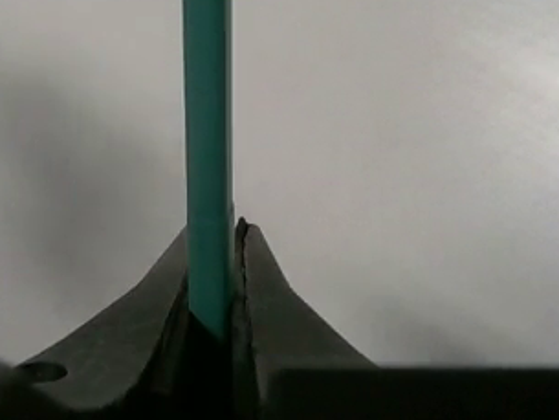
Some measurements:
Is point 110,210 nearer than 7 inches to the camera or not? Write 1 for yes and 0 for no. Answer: 0
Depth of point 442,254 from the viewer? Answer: About 10.2 inches.
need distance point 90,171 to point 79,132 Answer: About 0.8 inches.
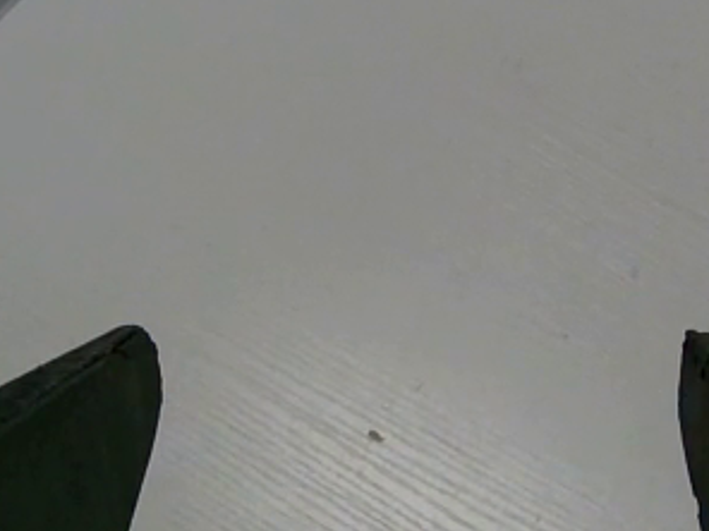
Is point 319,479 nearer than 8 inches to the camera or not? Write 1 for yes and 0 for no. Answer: 0
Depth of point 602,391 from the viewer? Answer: About 16.6 inches.
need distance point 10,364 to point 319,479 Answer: About 5.2 inches.
